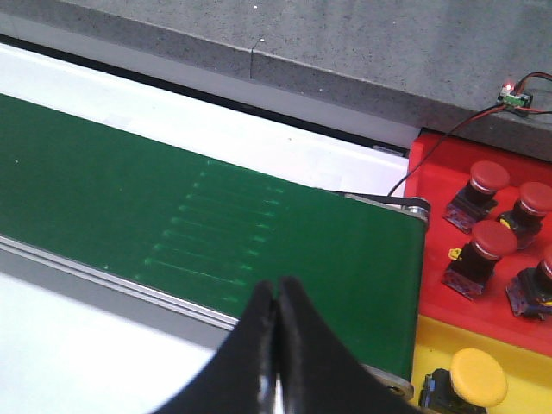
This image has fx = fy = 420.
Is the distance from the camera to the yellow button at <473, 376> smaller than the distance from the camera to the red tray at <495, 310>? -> Yes.
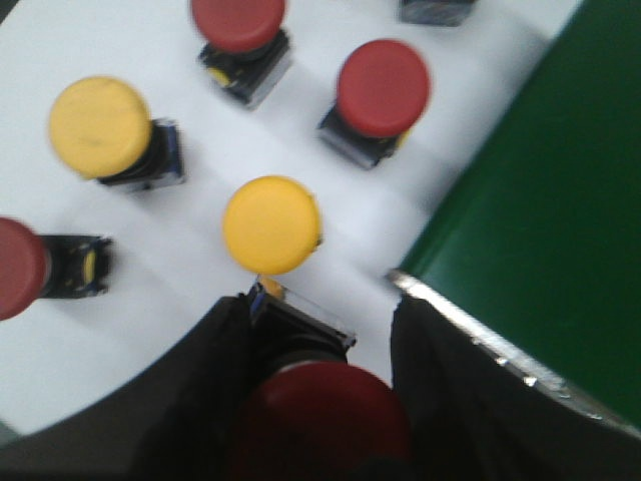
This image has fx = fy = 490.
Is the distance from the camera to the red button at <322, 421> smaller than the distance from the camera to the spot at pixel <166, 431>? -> No.
